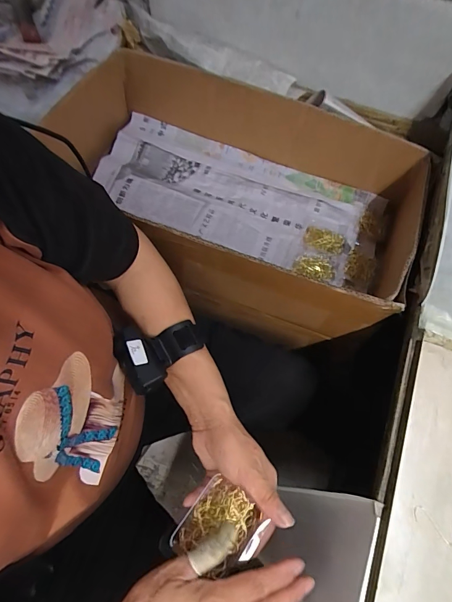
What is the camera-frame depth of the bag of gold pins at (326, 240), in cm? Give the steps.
Edge pixels: (304, 234), (344, 247)
True size across the view ~ 7.7 cm
Size in pixels = sqrt((344 - 304)**2 + (247 - 234)**2) = 42 px
Focal length ~ 360 px
Depth = focal length * true size / size in pixels = 360 * 7.7 / 42 = 66.0 cm
